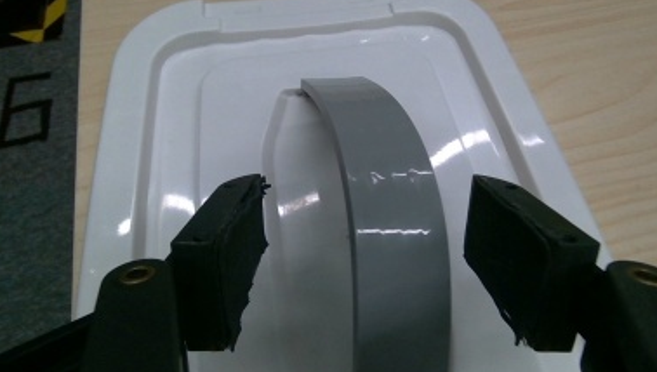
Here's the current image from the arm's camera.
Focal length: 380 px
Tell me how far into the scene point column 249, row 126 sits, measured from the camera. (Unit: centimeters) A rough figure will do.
The camera is 16 centimeters from point column 249, row 126.
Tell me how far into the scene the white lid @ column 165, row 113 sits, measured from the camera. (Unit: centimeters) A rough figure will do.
The camera is 16 centimeters from the white lid @ column 165, row 113.
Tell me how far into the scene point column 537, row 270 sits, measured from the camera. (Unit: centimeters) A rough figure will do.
The camera is 7 centimeters from point column 537, row 270.
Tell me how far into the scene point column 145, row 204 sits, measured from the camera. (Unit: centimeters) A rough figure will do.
The camera is 14 centimeters from point column 145, row 204.
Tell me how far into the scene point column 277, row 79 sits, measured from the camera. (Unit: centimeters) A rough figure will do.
The camera is 17 centimeters from point column 277, row 79.
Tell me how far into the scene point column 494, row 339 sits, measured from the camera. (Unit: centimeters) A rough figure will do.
The camera is 12 centimeters from point column 494, row 339.
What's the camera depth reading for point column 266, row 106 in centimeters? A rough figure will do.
Maybe 16 centimeters.
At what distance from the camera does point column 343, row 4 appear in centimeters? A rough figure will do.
The depth is 18 centimeters.
